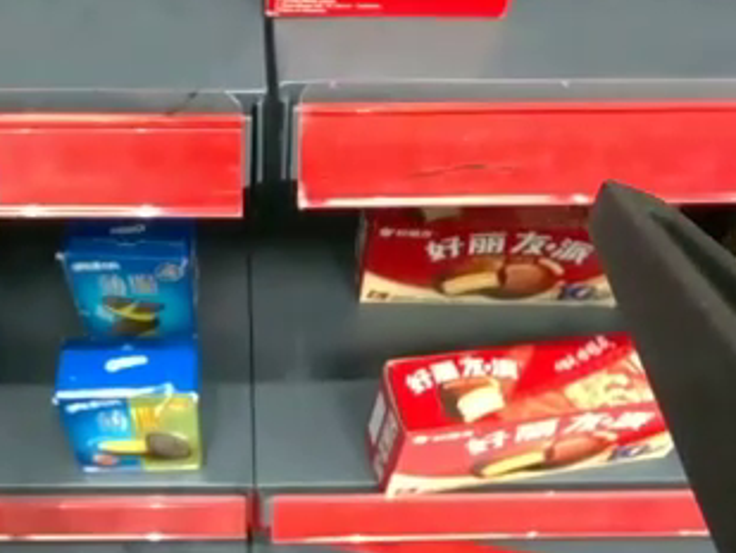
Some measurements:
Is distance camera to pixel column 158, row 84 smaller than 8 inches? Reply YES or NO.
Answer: NO
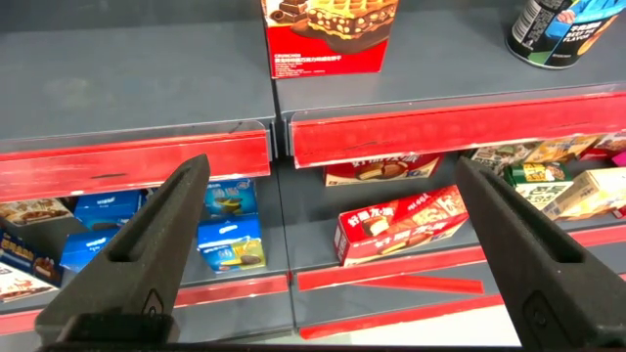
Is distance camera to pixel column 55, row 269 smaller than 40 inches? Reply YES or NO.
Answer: YES
